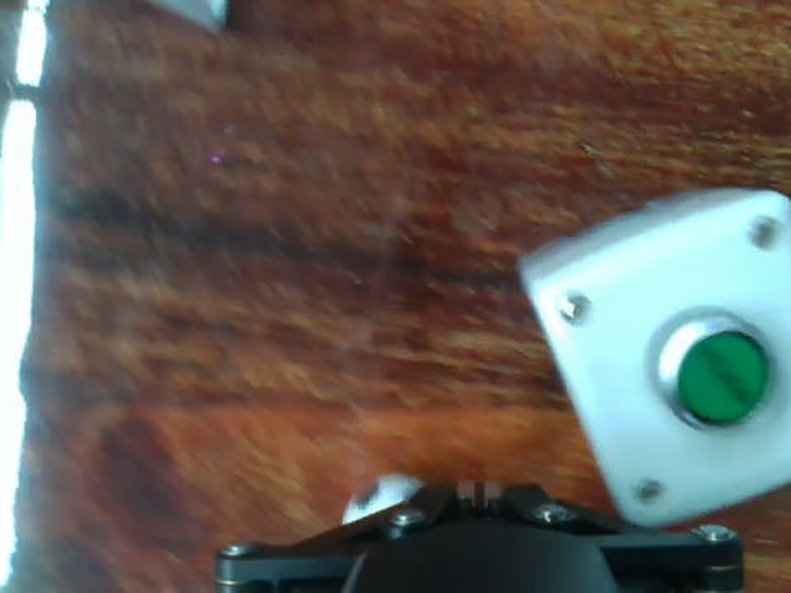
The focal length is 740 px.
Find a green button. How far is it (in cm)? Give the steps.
Location: (724, 371)
Opposite edges: (723, 333), (723, 424)
Span in the image = 424 - 333 = 91 px
Actual span ≈ 2.2 cm
Distance from the camera = focal length * actual span / span in the image = 740 * 2.2 / 91 = 17.9 cm
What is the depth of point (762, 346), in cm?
18.4
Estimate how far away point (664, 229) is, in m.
0.191
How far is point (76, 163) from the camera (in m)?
0.254
